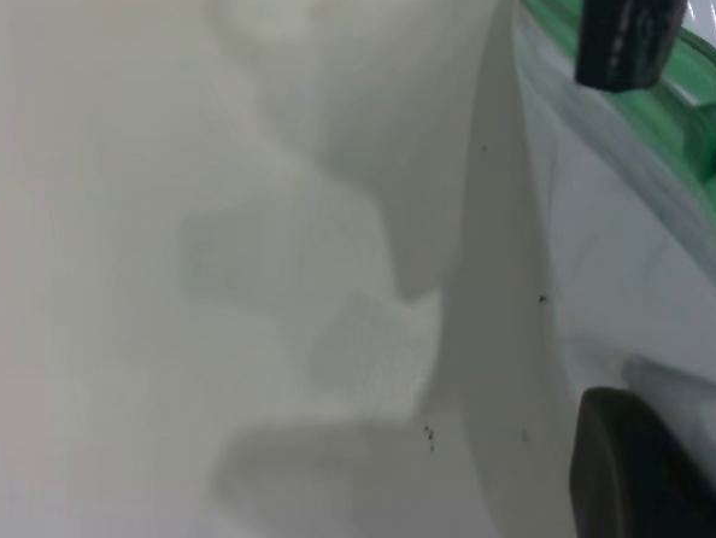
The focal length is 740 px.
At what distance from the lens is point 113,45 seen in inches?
10.00

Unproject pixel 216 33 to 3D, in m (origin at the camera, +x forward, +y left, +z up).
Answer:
(0.255, 0.048, 0.081)

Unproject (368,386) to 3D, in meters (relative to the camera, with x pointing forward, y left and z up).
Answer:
(0.226, -0.003, -0.036)

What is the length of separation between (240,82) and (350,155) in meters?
0.045

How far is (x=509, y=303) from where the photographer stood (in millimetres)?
231

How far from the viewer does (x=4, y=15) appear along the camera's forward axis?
25.6 centimetres

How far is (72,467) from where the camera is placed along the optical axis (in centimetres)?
22.2

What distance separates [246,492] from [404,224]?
0.316 ft

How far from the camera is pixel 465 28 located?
259 mm

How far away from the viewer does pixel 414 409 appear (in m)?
0.223

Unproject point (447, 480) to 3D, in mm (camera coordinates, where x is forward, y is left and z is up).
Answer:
(217, -26, -62)

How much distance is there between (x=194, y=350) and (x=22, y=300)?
5.7 centimetres

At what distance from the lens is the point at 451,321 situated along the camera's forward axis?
231mm

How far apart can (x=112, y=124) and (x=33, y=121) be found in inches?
1.03

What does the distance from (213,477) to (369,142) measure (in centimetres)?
11.8

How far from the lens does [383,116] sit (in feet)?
0.820

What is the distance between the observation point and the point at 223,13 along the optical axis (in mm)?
257

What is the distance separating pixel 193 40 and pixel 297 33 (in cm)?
3.5
